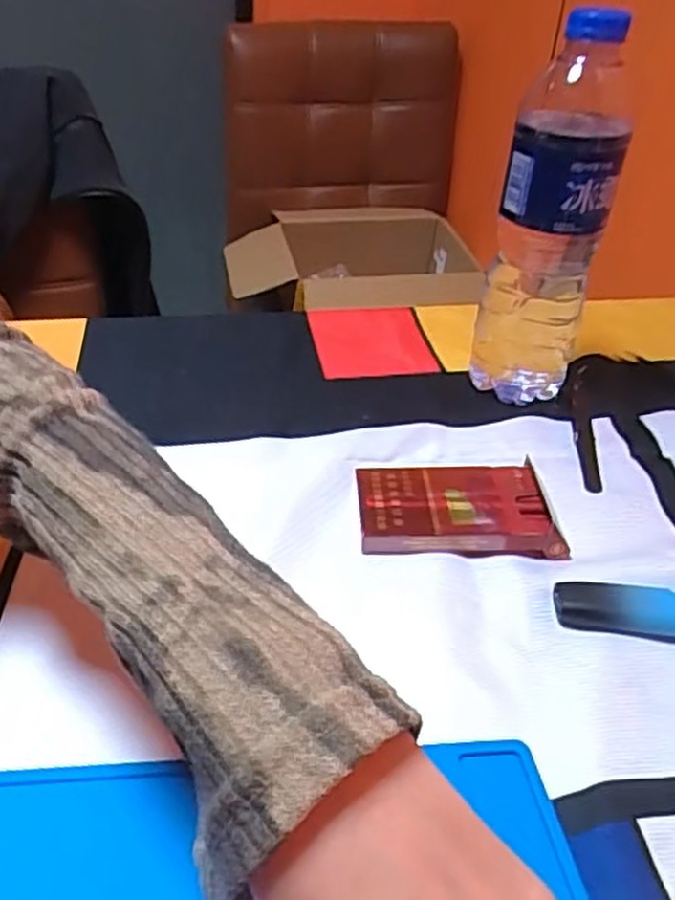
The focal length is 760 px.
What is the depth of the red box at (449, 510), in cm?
40.8
